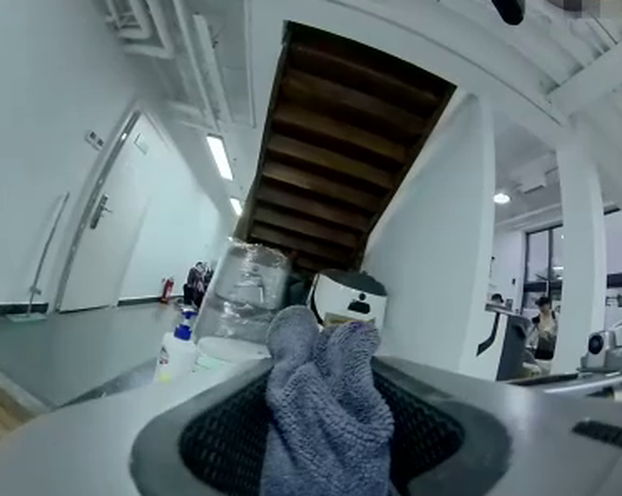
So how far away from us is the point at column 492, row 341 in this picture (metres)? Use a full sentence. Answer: The camera sees the point at column 492, row 341 at a depth of 1.33 meters.
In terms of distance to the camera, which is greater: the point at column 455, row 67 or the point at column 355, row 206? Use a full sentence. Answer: Measured from the camera, the farther of the point at column 455, row 67 and the point at column 355, row 206 is the point at column 355, row 206.
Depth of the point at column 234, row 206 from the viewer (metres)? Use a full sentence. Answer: In this image, the depth of the point at column 234, row 206 is roughly 4.78 meters.
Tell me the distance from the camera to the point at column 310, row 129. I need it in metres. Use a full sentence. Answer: Looking through the camera, the point at column 310, row 129 is about 1.85 meters away.
